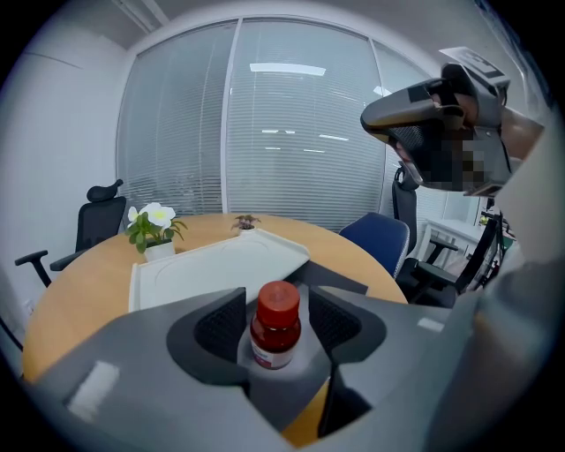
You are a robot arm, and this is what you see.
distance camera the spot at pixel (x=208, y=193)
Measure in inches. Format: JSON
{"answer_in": 31.2}
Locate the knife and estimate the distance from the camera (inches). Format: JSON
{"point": null, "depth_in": null}
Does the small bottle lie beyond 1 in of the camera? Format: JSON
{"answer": true}
